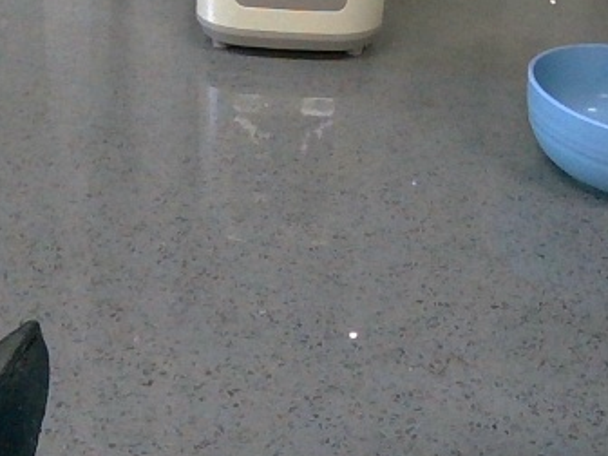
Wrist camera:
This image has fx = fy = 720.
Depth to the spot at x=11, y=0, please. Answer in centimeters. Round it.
66 centimeters from the camera.
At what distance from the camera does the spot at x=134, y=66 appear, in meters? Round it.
0.55 meters, roughly.
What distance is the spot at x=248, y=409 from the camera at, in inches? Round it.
Its depth is about 11 inches.
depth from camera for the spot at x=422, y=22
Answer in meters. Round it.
Depth: 0.67 meters.
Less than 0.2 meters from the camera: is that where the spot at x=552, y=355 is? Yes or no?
no
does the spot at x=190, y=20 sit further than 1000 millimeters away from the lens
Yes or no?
no
